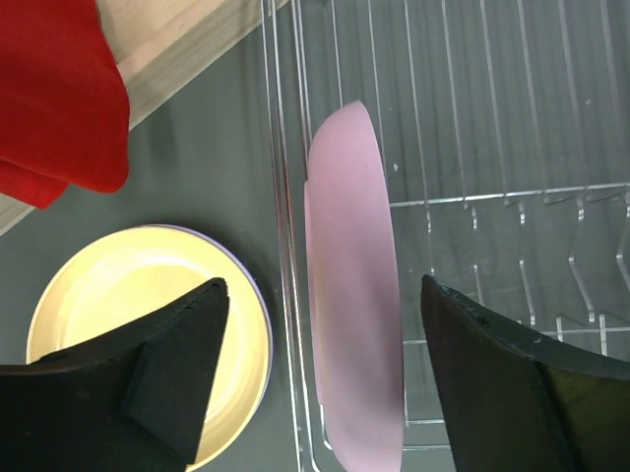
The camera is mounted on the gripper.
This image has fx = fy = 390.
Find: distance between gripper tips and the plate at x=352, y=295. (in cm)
The plate at x=352, y=295 is 3.4 cm away.

